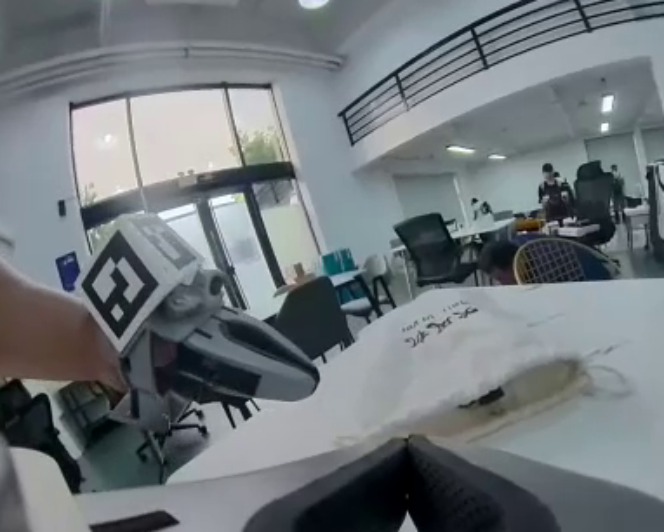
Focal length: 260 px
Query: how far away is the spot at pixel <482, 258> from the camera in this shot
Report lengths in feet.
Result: 3.8 feet
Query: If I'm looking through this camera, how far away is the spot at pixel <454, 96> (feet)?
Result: 11.5 feet
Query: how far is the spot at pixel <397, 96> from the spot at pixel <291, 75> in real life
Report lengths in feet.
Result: 7.3 feet
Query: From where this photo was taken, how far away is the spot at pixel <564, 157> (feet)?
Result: 15.4 feet
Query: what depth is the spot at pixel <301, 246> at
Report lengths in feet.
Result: 17.1 feet
